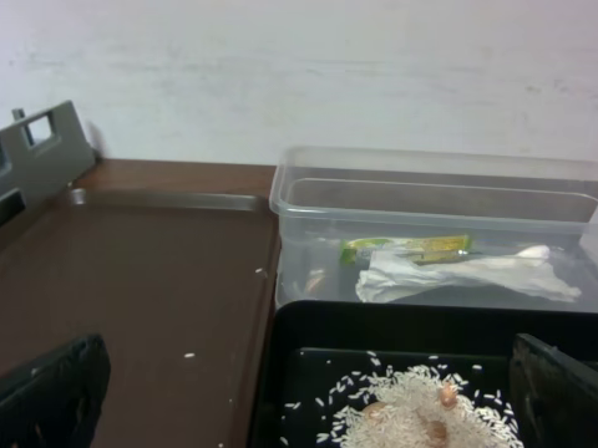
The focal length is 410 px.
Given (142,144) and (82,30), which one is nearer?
(82,30)

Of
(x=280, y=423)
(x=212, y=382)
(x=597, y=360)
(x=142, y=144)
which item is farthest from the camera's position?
(x=142, y=144)

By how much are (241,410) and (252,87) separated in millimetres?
431

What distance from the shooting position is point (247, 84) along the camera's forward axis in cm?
55.8

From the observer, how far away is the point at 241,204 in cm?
49.0

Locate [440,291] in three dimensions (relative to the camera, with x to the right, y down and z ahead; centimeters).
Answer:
(11.4, 5.5, 32.5)

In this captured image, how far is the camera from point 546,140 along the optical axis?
56.6 centimetres

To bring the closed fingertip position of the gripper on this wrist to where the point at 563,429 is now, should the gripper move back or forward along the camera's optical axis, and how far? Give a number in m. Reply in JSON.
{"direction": "back", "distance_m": 0.018}

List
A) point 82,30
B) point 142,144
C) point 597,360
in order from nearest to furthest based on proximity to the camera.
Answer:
point 597,360, point 82,30, point 142,144

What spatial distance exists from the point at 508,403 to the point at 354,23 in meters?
0.454

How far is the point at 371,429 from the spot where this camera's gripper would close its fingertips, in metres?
0.190

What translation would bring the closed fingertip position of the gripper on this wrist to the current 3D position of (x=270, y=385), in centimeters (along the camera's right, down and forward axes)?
(-1.9, 7.6, 18.1)

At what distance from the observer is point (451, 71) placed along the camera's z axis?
53.1 cm

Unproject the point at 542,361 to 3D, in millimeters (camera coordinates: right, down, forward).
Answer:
(49, 28, 81)

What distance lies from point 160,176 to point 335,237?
364 millimetres

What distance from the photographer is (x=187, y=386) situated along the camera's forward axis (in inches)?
10.96

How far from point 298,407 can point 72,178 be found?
0.467 metres

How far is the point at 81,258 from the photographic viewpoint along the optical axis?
1.322 feet

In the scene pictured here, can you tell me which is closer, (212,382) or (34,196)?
(212,382)

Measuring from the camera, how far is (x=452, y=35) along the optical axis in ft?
1.670

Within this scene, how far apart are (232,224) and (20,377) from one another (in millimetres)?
393

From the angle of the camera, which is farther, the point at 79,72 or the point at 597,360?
the point at 79,72

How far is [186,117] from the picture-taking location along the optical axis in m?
0.587

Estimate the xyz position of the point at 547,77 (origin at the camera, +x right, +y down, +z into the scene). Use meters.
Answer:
(0.328, -0.193, 0.525)

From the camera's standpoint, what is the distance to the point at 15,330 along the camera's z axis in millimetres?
321

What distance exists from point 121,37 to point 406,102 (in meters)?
0.396

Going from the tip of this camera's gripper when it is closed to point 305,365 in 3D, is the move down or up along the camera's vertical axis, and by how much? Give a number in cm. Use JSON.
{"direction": "down", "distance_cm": 6.9}
